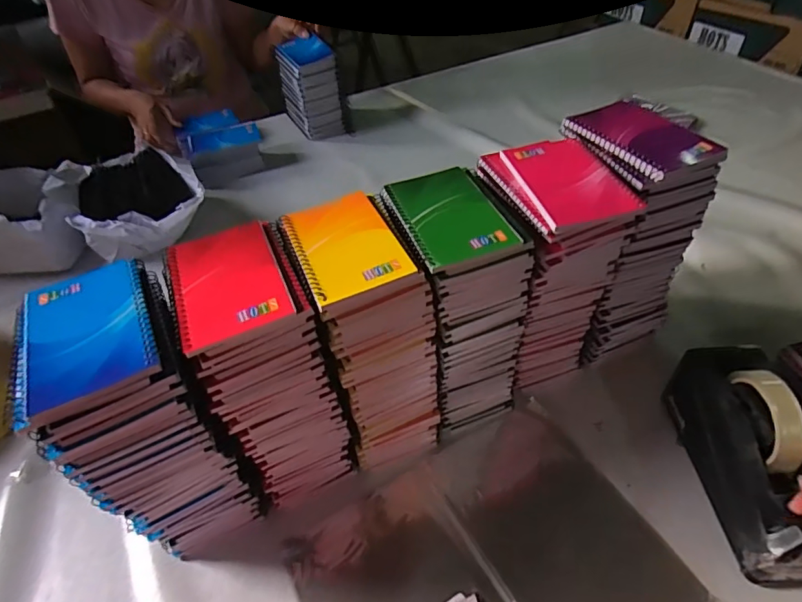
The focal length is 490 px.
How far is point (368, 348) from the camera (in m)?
0.44
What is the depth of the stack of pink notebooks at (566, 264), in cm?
53.5
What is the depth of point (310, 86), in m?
0.96
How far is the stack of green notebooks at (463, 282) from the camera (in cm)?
51.6
